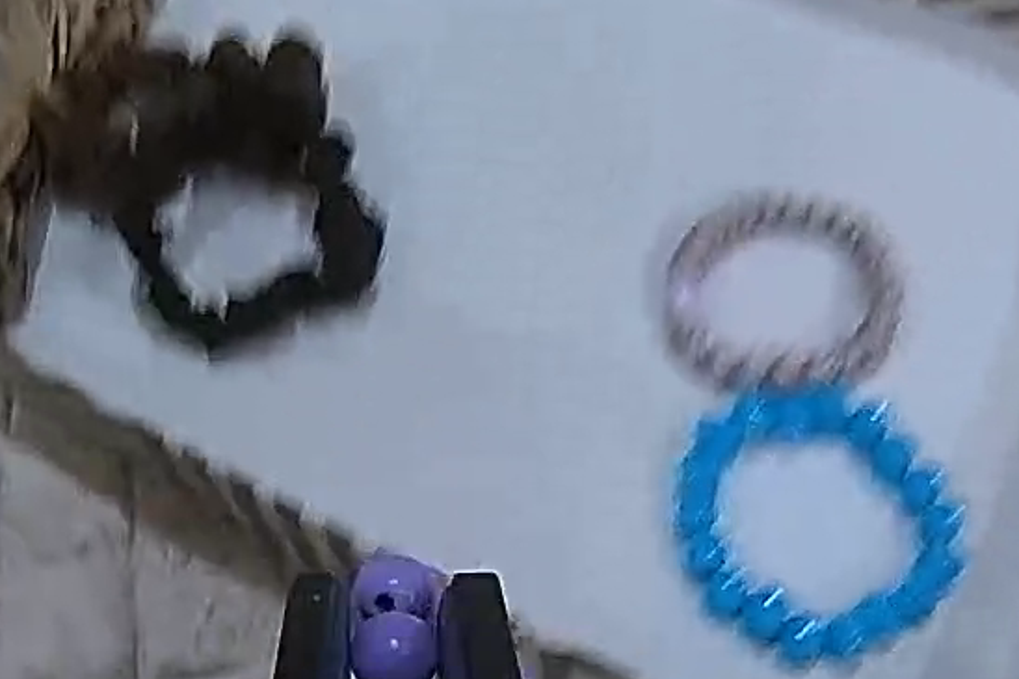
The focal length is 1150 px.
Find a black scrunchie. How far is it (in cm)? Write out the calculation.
Location: (166, 119)
Endpoints: (114, 229), (346, 139)
Apparent size = sqrt((346 - 114)**2 + (229 - 139)**2) = 249 px
Physical size ~ 6.1 cm
Depth = focal length * physical size / apparent size = 1150 * 6.1 / 249 = 28.2 cm
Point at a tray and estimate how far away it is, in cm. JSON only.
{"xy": [579, 36], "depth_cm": 32.2}
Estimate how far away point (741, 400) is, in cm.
23.6
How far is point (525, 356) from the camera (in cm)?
25.9
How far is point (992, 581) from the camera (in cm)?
21.0
